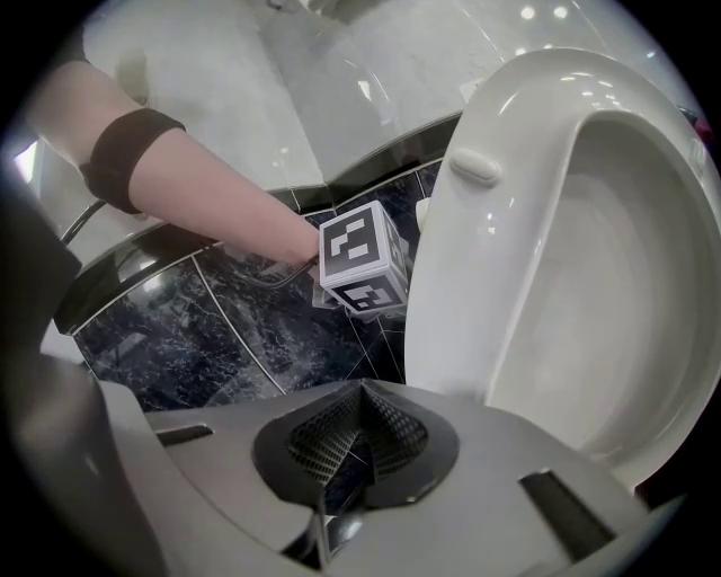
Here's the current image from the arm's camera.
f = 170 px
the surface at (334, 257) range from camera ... 153 mm
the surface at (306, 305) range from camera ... 351 mm
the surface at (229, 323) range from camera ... 232 mm
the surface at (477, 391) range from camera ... 91 mm
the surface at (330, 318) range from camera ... 399 mm
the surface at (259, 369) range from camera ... 261 mm
